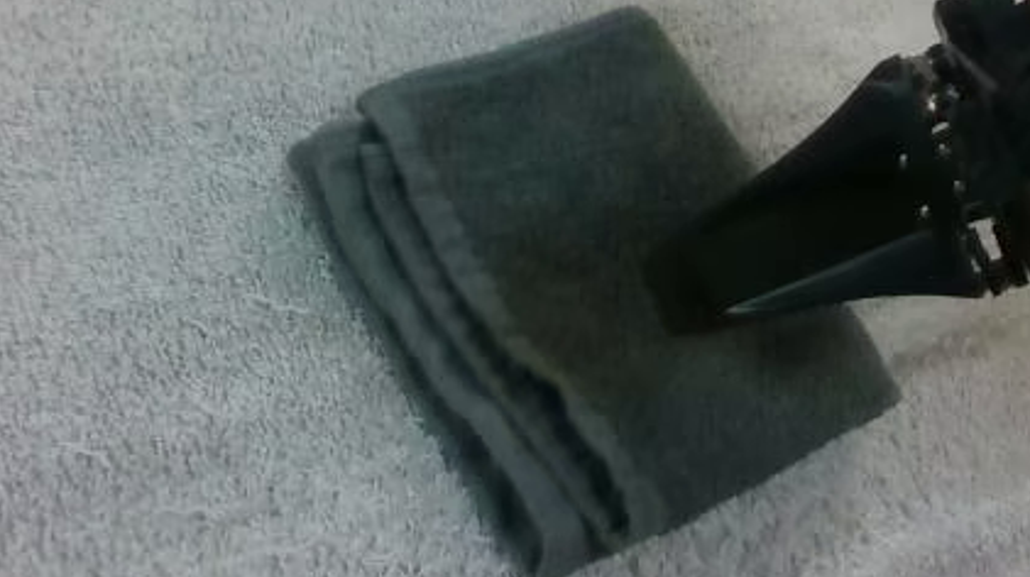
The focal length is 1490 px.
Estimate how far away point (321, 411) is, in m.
0.362
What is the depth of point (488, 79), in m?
0.403
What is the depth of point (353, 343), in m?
0.375
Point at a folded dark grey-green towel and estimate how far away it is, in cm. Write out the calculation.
Pixel: (554, 255)
Opposite edges: (464, 60), (720, 502)
Size in pixels = √((720 − 464)² + (502 − 60)²) = 511 px
Physical size ≈ 13.7 cm
Depth = focal length × physical size / size in pixels = 1490 × 13.7 / 511 = 39.9 cm
